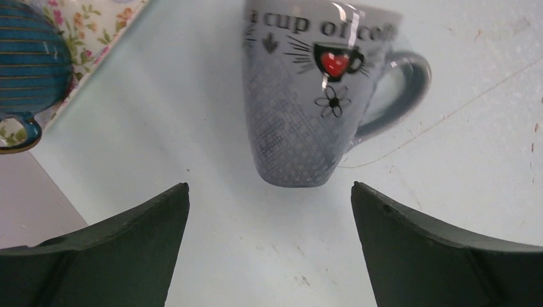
Input: Which is the closer one to the gripper tips, the blue patterned mug at pixel <34, 51> or the handle at pixel <404, 60>?
Output: the handle
Input: How far are the tips of the gripper jaws from the grey mug at pixel <319, 57>?
Output: 75 millimeters
